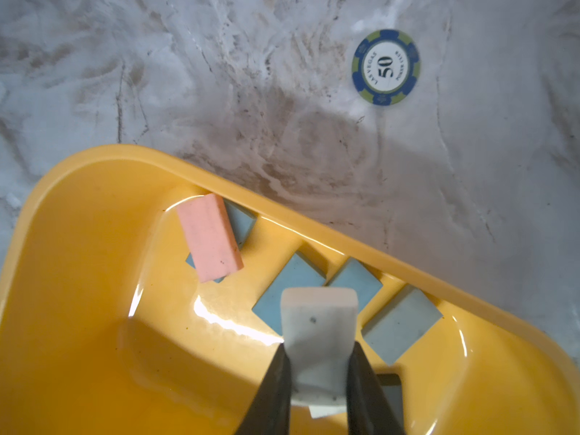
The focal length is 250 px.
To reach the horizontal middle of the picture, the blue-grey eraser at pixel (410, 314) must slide left.
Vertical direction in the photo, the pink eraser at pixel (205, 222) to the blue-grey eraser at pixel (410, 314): down.
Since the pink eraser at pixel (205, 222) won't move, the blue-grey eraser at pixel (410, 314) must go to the left in the image to meet it.
